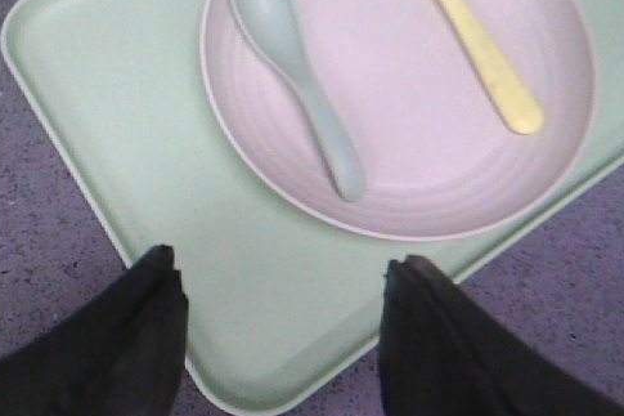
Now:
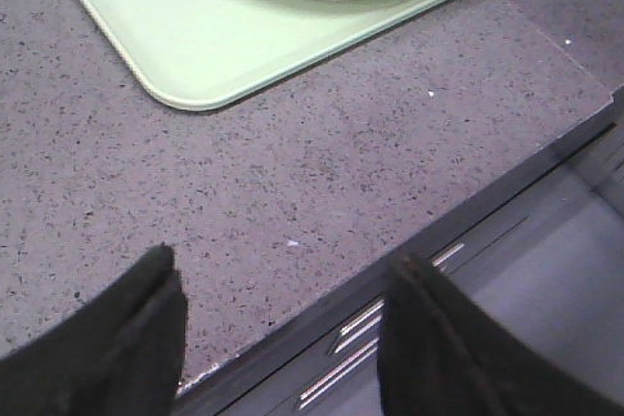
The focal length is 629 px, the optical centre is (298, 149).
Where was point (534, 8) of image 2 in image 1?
out of view
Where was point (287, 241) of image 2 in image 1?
out of view
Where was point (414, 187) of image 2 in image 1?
out of view
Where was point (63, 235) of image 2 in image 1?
out of view
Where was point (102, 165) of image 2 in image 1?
out of view
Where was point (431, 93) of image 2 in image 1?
hidden
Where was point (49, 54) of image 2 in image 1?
hidden
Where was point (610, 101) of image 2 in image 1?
out of view
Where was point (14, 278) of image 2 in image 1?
out of view
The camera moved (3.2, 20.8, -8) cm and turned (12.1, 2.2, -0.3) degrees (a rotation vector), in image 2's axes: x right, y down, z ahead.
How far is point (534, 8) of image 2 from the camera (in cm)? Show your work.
Match in image 1: out of view, so can't triangulate
Depth by eye ≈ 44.5 cm
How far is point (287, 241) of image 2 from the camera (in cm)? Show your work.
Match in image 1: out of view, so can't triangulate
Depth by eye ≈ 31.8 cm
